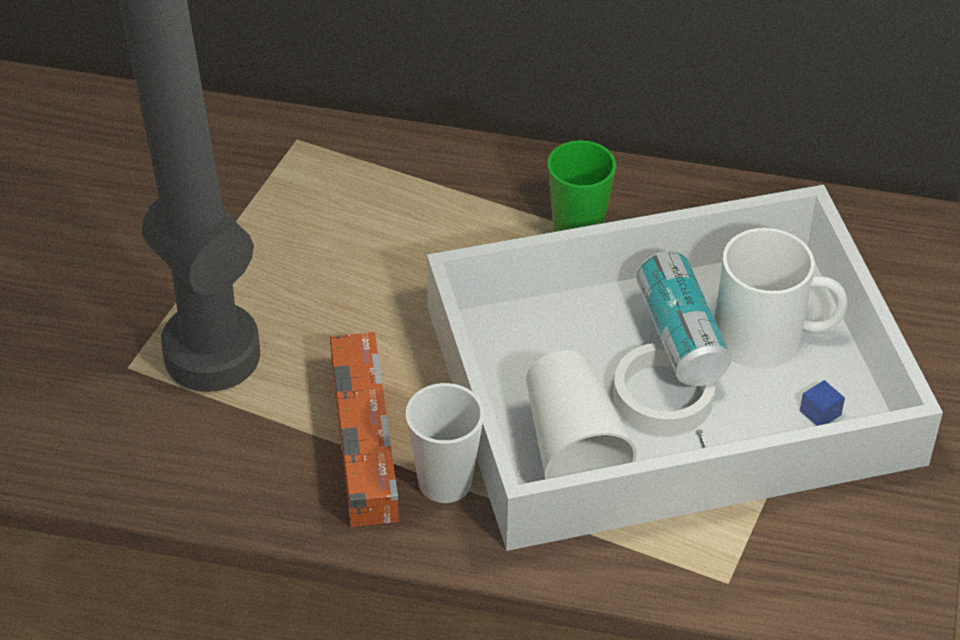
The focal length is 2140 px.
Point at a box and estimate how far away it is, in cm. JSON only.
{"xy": [363, 430], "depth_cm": 193.1}
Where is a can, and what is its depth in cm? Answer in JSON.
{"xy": [683, 319], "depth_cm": 197.4}
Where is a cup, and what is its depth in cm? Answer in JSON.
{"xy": [444, 439], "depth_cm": 193.6}
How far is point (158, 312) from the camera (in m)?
2.081
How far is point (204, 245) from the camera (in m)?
1.874
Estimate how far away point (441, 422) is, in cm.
192.1
